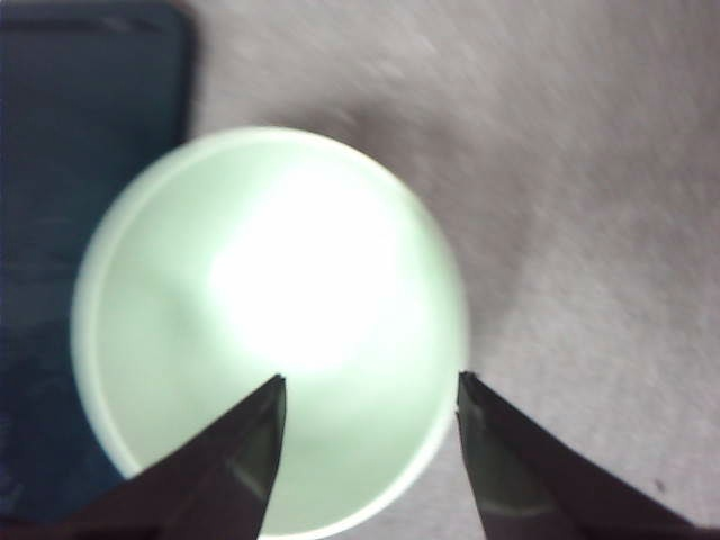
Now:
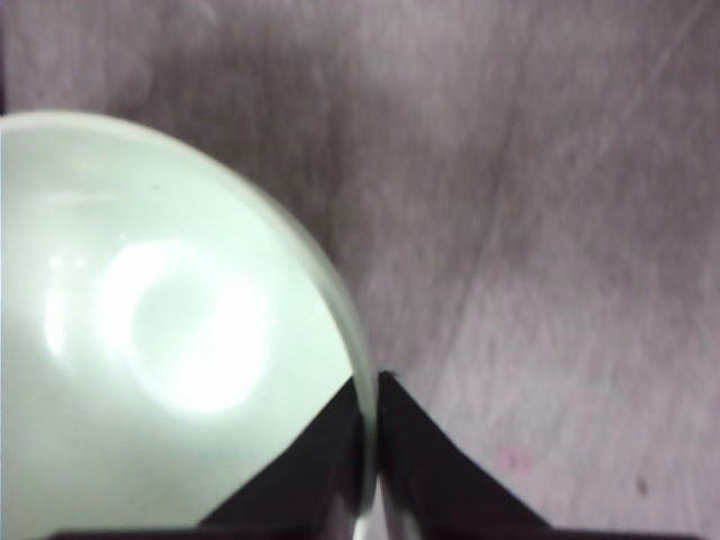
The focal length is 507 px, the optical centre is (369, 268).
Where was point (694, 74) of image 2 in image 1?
[687, 174]
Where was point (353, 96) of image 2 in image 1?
[442, 179]
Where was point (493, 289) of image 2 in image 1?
[542, 322]
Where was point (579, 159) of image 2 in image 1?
[606, 229]
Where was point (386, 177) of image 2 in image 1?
[463, 236]
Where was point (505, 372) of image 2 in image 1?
[551, 388]
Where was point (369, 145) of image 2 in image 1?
[452, 213]
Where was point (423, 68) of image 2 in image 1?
[493, 162]
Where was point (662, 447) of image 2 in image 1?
[675, 453]
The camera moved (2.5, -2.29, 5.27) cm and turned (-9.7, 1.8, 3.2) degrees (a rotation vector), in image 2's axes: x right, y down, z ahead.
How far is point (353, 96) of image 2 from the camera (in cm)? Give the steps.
In image 1: (442, 179)
Lens distortion: small
Corrected for the turn = (442, 179) rotated by (9.7, -1.8, -3.2) degrees = (421, 84)
Disparity in x = 421 - 353 = 68 px
Pixels from centre = 421 - 369 = 52 px
Depth = (focal length * move right - pixels from centre * move ahead) / disparity = (507 * 2.5 - 52 * 5.27) / 68 = (1267.5 - 274.04) / 68 = 993.46 / 68 = 14.6 cm
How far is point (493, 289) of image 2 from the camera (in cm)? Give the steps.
In image 1: (542, 322)
Lens distortion: small
Corrected for the turn = (542, 322) rotated by (9.7, -1.8, -3.2) degrees = (524, 227)
Disparity in y = 227 - 289 = -62 px
Pixels from centre = 227 - 268 = -41 px
Depth = (focal length * move down - pixels from centre * move ahead) / disparity = (507 * (-2.29) - (-41) * 5.27) / (-62) = (-1161.03 - (-216.07)) / (-62) = -944.96 / (-62) = 15.2 cm
